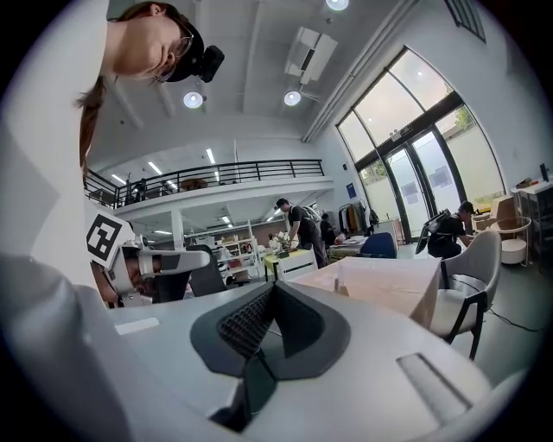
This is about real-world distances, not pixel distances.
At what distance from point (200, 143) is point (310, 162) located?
4360mm

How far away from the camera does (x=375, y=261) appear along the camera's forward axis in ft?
2.378

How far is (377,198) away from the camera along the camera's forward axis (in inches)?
131.05

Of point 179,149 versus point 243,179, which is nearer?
point 243,179

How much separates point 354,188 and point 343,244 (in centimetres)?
186.3

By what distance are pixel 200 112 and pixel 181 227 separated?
15.197 ft

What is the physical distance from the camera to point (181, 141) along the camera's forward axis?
3.878 m

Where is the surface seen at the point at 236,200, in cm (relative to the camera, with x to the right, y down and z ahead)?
(-120.0, -54.0, 385.4)

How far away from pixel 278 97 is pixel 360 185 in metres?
4.330

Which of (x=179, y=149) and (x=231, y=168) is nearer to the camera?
(x=231, y=168)

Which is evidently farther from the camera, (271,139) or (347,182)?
(271,139)

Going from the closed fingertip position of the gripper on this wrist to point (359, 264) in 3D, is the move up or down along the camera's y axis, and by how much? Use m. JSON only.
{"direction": "down", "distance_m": 0.261}

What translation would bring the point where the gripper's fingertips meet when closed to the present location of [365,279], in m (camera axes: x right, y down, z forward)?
(0.465, 0.257, 0.445)

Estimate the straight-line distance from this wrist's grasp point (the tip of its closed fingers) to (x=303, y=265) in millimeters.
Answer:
1195

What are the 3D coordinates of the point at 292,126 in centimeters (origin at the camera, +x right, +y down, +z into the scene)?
(72.0, -397.9, 493.5)

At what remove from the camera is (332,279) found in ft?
2.272

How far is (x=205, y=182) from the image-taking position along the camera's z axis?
12.748ft

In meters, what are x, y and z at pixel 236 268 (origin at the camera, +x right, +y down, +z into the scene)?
(-1.158, 1.484, 3.602)

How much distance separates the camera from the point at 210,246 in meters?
3.449

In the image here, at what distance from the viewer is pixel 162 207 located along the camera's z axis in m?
3.137

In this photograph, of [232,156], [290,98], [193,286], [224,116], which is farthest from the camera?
[232,156]

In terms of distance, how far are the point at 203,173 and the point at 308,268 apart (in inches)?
168.95

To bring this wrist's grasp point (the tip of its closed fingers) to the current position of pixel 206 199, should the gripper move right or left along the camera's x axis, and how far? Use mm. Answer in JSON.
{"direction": "left", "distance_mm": 1962}

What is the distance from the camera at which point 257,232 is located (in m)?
8.195

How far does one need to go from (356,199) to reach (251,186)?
3.283m

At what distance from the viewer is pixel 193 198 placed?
3385mm

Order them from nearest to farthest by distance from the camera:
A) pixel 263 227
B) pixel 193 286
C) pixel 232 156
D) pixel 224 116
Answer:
1. pixel 193 286
2. pixel 224 116
3. pixel 232 156
4. pixel 263 227
